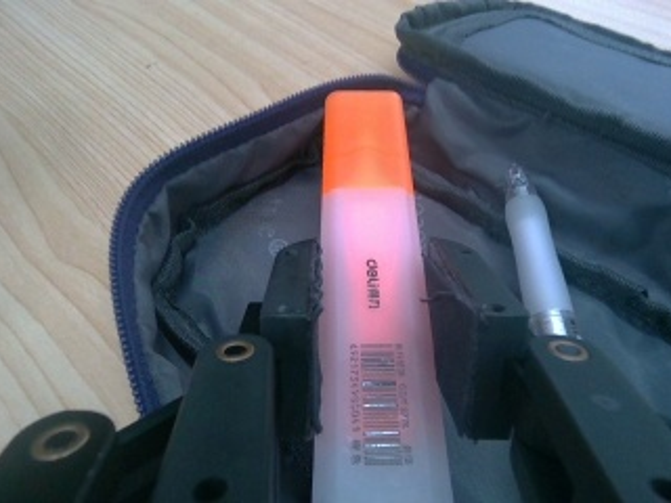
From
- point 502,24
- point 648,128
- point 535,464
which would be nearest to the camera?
point 535,464

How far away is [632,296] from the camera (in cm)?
13.1

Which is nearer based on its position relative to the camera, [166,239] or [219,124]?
[166,239]

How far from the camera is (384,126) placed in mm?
118

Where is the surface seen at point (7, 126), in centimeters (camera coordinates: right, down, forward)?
(-15.2, -5.8, 20.8)

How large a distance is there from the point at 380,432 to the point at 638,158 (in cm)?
11.0

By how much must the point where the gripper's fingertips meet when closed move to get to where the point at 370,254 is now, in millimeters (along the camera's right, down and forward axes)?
(-2, -6, -19)

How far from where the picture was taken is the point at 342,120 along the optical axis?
0.392 ft

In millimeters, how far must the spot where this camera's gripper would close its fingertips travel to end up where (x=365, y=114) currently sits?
44

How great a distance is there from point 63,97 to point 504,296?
0.750ft

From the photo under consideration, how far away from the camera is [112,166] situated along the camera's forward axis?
18.9 centimetres

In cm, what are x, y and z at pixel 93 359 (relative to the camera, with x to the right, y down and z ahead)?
(-7.6, 3.4, 14.2)

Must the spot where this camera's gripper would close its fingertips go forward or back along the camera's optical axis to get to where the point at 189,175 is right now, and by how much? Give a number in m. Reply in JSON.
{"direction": "forward", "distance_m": 0.018}

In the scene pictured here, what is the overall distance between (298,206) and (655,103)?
11.8 centimetres

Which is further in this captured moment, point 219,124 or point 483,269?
point 219,124

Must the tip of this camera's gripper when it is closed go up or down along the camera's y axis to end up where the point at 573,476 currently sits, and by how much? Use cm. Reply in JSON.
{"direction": "down", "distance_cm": 2.0}

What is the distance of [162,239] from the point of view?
0.130m

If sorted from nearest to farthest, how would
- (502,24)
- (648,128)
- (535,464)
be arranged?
(535,464) < (648,128) < (502,24)

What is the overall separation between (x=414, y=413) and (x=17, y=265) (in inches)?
6.16

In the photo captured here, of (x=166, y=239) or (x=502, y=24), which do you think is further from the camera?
(x=502, y=24)

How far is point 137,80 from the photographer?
22.2cm

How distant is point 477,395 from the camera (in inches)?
2.91

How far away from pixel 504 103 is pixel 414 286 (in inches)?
3.54

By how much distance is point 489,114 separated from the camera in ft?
0.501

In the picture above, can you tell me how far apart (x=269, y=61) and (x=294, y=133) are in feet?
0.304

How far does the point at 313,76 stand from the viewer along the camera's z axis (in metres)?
0.215

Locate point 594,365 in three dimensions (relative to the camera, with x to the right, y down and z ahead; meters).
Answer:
(0.037, 0.016, 0.065)
